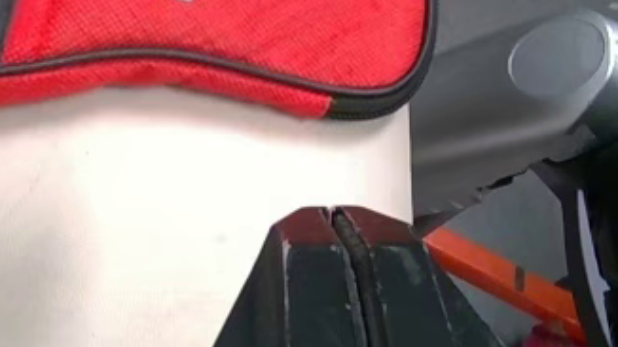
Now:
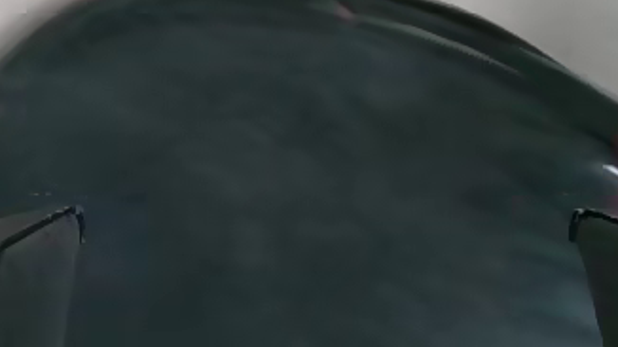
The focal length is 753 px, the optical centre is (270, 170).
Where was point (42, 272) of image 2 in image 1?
on the gripper
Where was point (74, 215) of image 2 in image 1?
on the gripper
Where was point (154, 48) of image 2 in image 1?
out of view
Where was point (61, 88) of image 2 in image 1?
out of view
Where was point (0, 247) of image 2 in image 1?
on the gripper
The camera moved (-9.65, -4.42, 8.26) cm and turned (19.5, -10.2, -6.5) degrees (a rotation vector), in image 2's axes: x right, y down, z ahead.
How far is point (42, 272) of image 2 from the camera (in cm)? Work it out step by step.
In image 1: it moves with the camera, so can't triangulate
Depth by eye ~ 8.6 cm
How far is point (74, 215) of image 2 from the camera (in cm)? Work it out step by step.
In image 1: it moves with the camera, so can't triangulate
Depth by eye ~ 10.2 cm
